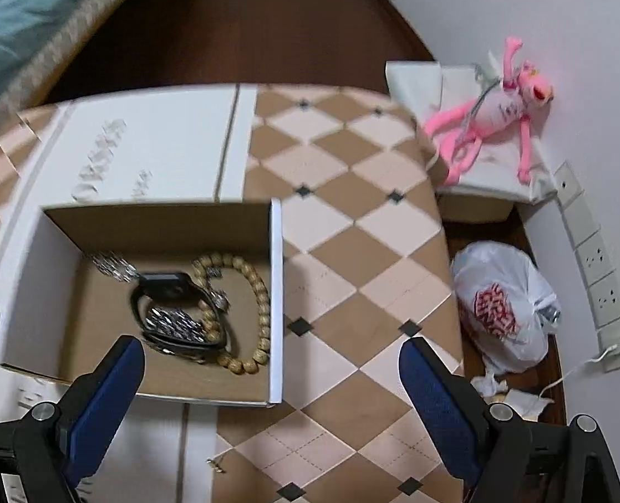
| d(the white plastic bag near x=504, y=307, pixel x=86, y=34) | 109.0cm |
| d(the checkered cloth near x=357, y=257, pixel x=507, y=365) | 58.0cm |
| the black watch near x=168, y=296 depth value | 22.8cm |
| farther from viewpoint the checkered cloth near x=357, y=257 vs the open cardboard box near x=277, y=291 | the checkered cloth |
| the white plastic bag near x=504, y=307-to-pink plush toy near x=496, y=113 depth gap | 11.3cm |
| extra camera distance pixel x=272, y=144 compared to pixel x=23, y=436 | 27.5cm |
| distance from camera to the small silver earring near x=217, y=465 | 19.3cm |
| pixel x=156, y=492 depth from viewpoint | 17.7cm |
